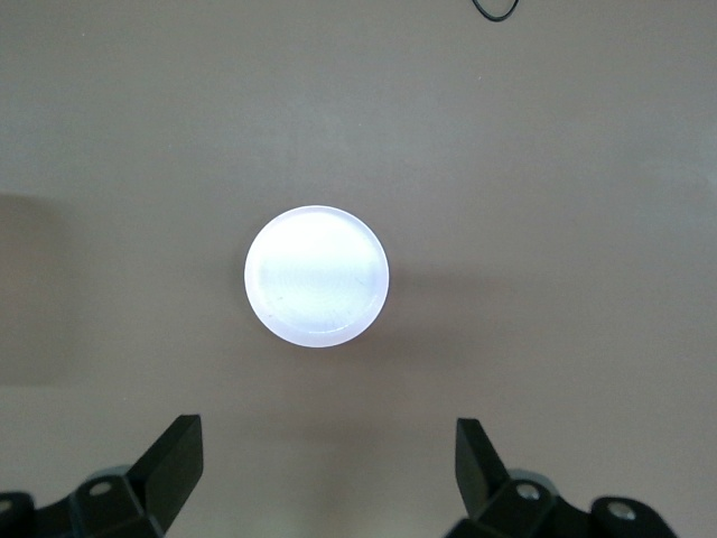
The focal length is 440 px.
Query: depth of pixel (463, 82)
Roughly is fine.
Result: The depth is 0.53 metres.
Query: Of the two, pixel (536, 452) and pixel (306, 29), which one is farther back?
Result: It's pixel (536, 452).
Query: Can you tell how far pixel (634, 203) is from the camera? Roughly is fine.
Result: I'd say 0.56 metres.
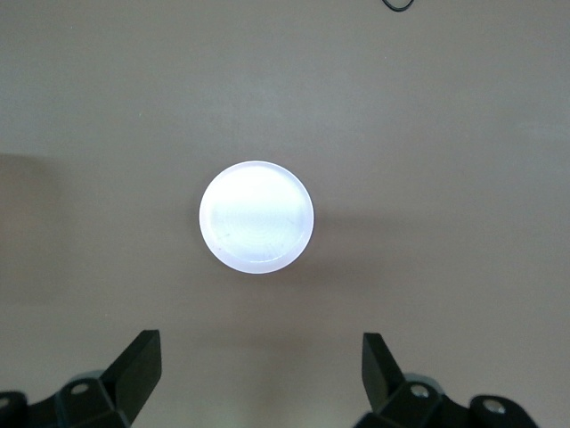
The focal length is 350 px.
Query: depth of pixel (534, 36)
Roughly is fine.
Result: The depth is 0.52 metres.
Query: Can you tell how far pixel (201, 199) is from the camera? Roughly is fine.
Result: I'd say 0.57 metres.
